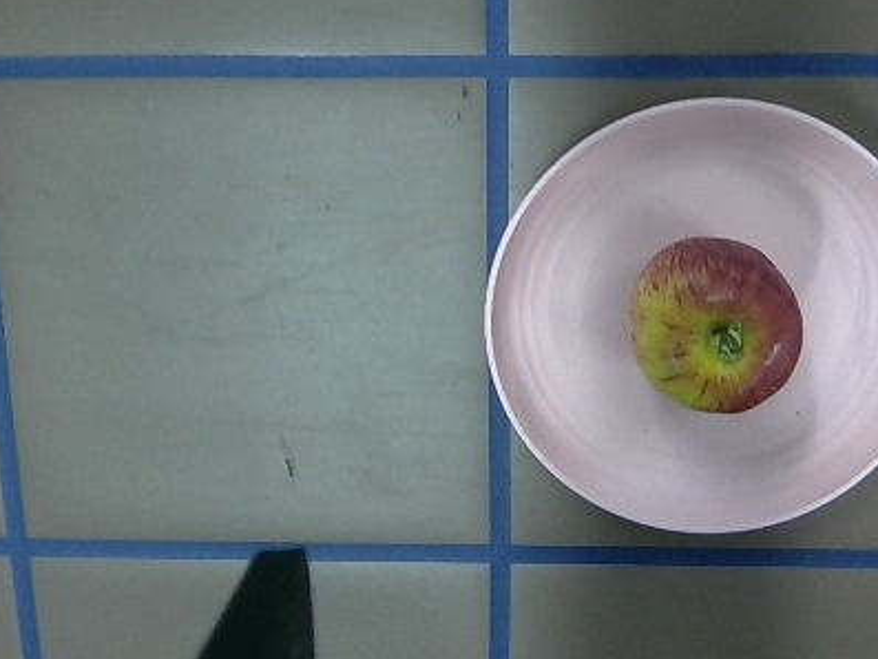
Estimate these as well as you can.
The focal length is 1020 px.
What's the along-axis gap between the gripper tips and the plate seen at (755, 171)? 12 in.
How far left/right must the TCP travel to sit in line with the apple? 2 in to the right.
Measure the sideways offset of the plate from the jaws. 3 in to the right.
